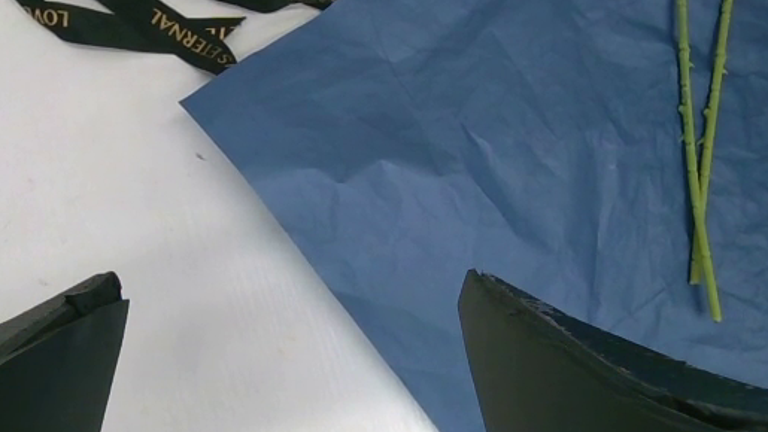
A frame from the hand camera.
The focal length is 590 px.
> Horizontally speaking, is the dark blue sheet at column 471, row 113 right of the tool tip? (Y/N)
Y.
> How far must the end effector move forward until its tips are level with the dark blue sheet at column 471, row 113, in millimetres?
186 mm.
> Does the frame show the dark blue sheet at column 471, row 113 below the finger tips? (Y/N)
N.
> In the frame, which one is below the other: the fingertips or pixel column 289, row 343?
Pixel column 289, row 343.
